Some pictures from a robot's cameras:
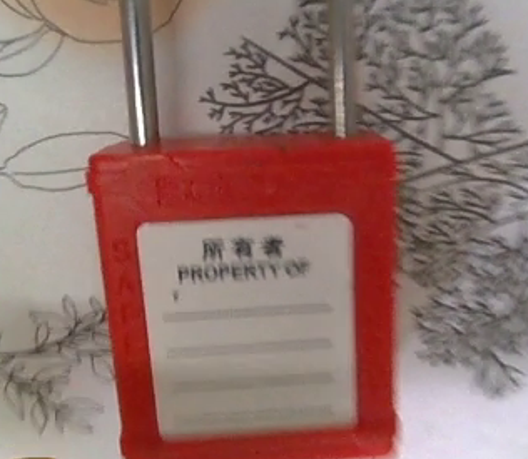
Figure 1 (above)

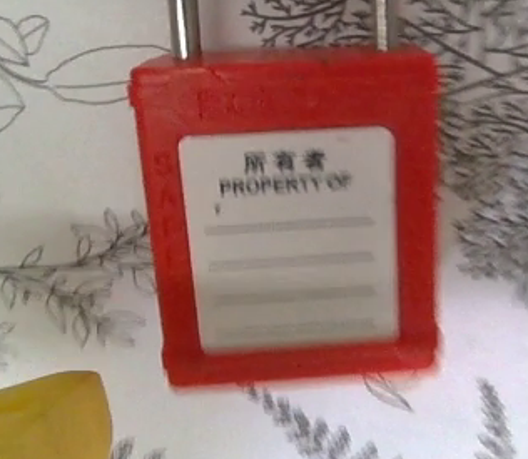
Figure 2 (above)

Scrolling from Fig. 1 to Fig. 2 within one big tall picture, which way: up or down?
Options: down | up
down
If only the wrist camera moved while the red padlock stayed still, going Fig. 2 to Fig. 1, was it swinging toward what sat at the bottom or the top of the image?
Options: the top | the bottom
the top
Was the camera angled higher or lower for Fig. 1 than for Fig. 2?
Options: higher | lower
higher
